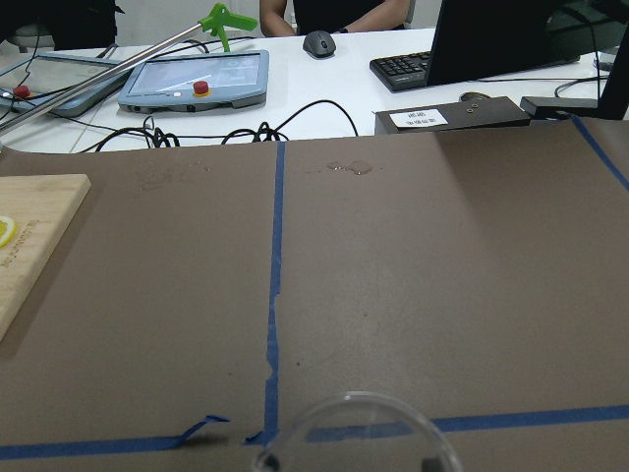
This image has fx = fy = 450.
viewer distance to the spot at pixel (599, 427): 31.9 cm
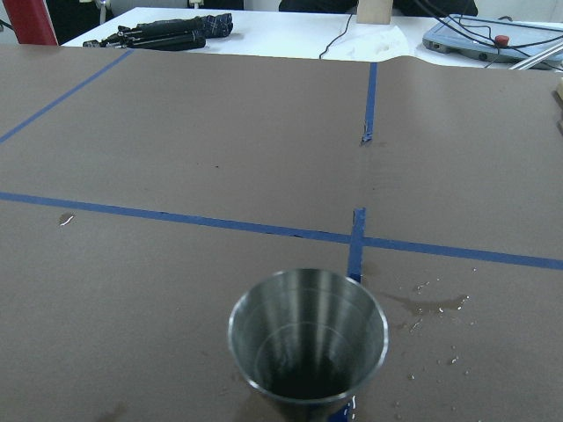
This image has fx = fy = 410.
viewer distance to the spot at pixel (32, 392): 23.0 cm
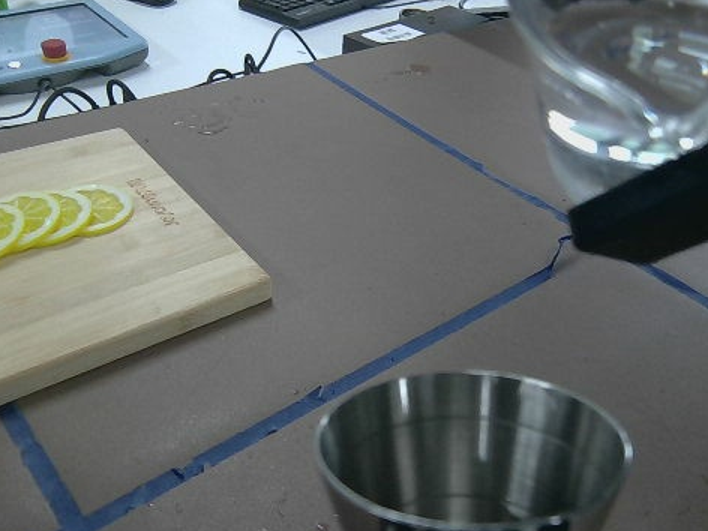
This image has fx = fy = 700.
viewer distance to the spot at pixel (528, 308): 44.9 cm
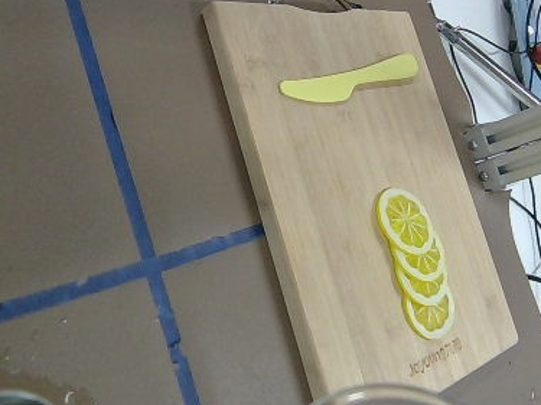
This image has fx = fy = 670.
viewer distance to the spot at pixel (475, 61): 87.1 cm
